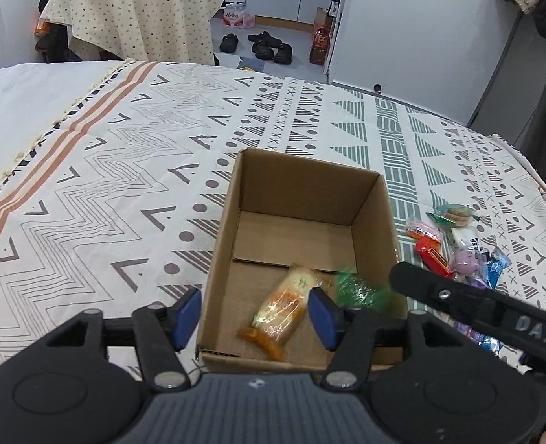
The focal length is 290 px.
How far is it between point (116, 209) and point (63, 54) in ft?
3.83

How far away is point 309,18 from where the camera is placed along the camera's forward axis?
6.927ft

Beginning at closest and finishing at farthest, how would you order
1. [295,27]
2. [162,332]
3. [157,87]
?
1. [162,332]
2. [157,87]
3. [295,27]

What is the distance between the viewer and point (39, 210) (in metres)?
0.32

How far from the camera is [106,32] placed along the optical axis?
616 millimetres

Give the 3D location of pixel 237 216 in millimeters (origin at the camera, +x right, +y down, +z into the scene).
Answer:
(-39, -6, 320)

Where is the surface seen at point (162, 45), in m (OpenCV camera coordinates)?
(-0.320, -0.529, 0.711)

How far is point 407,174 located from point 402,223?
0.12 meters

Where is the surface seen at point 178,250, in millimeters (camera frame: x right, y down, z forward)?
(-104, 32, 311)

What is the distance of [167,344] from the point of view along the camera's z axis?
0.237 ft

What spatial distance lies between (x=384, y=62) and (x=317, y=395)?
1666 millimetres

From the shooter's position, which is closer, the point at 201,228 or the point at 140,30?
the point at 201,228

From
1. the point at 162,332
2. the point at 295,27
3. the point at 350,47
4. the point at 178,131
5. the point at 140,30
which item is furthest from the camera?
the point at 295,27

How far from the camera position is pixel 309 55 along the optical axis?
1.80 m

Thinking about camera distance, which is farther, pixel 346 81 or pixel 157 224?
pixel 346 81

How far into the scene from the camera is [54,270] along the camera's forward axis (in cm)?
26.9

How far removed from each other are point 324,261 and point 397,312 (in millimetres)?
120

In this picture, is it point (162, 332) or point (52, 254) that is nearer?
point (162, 332)

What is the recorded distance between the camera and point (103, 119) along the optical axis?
1.520ft

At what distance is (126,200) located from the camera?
0.35 meters

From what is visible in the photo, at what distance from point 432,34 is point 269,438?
5.534 ft

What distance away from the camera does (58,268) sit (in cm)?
27.2

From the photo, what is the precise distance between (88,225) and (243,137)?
0.905 ft
